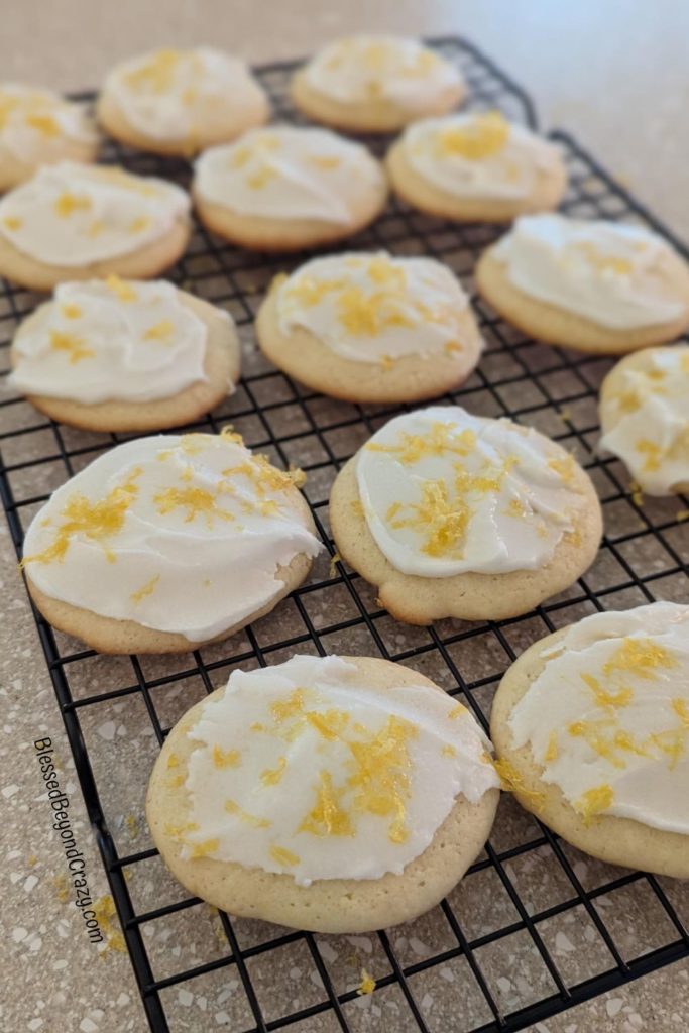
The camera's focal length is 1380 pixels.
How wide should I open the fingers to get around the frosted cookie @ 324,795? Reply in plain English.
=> Close to 6.6cm.
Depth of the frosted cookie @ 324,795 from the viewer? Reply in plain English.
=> Approximately 25.5cm.
